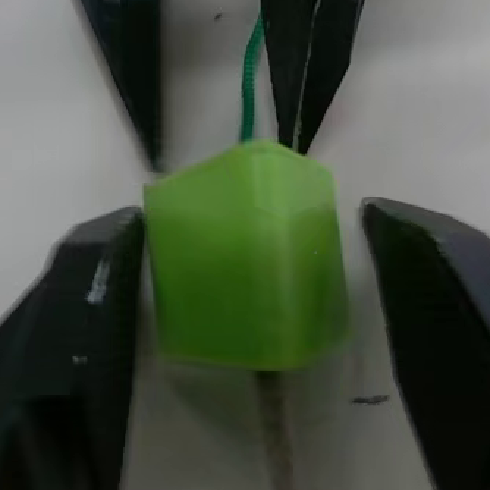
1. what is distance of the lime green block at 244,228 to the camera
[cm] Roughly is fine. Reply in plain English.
The camera sees the lime green block at 244,228 at a depth of 8 centimeters.
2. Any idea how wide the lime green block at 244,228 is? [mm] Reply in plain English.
The lime green block at 244,228 is roughly 29 millimeters across.
